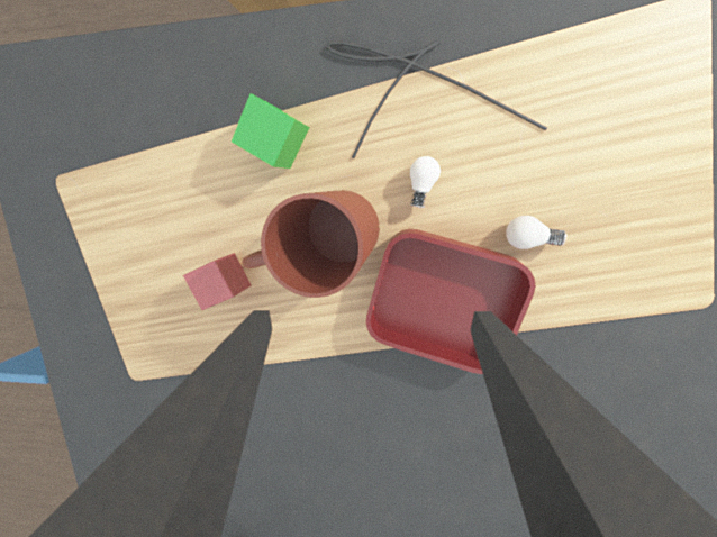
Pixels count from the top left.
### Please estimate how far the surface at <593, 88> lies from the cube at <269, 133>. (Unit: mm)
258 millimetres.

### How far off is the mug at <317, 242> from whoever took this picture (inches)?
13.1 inches.

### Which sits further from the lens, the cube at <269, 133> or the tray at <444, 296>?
The tray.

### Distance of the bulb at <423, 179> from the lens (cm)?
28.6 centimetres.

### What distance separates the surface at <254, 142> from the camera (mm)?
283 millimetres.

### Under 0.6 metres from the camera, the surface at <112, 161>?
Yep.

